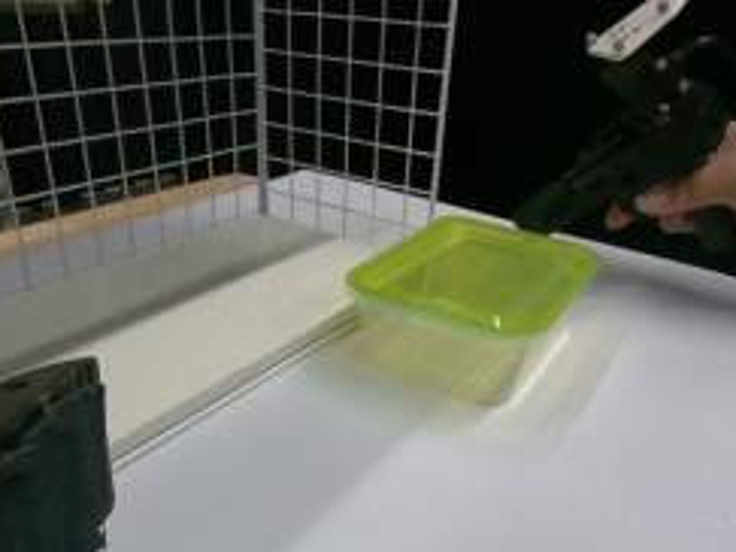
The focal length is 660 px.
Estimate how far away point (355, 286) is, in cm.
37.2
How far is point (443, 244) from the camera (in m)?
0.448
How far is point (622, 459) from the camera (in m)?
0.310
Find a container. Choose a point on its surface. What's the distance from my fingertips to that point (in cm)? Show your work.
Where the fingertips would meet: at (426, 402), depth ≈ 11.2 cm
Container: at (474, 283), depth ≈ 40.6 cm
Ahead = object depth - fingertip depth = 40.6 - 11.2 = 29.4 cm
Right of the fingertips ≈ 5.8 cm
Down from the fingertips ≈ -5.6 cm
Straight-line distance = √(ahead² + right² + down²) = √(29.4² + 5.8² + (-5.6)²) = 30.5 cm
